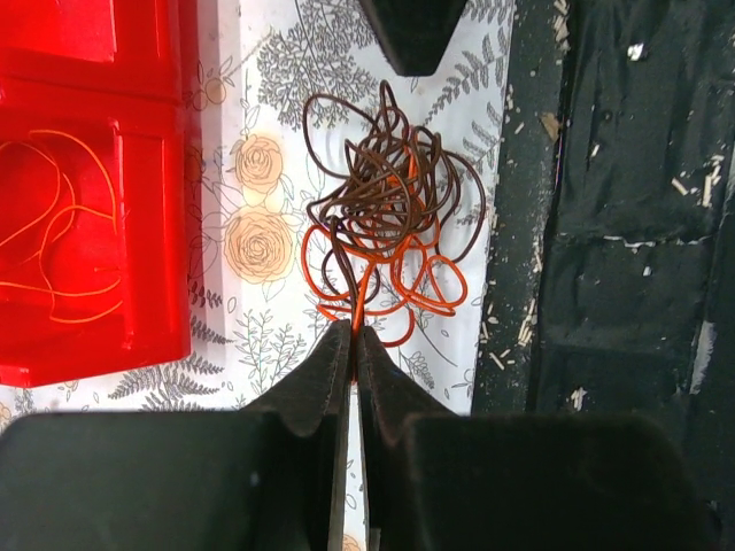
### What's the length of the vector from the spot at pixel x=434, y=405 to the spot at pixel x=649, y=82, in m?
0.177

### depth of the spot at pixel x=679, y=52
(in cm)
17.6

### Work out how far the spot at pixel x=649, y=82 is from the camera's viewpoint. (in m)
0.181

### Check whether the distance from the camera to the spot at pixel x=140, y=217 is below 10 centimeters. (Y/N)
N

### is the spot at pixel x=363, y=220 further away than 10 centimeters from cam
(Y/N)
Y

